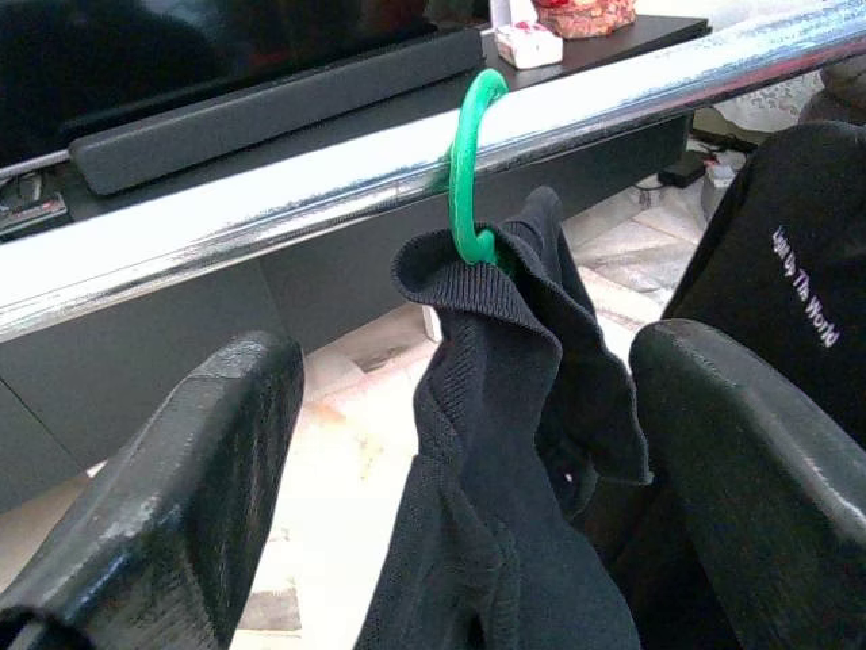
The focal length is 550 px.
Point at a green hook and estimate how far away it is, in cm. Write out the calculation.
Position in the image: (471, 161)
Edge pixels: (468, 264), (482, 71)
Apparent size = sqrt((482 - 468)^2 + (264 - 71)^2) = 194 px
Actual size ≈ 4.8 cm
Depth = focal length * actual size / apparent size = 550 * 4.8 / 194 = 13.6 cm
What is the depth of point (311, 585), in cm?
85.1
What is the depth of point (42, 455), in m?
0.772
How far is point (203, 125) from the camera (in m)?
0.825
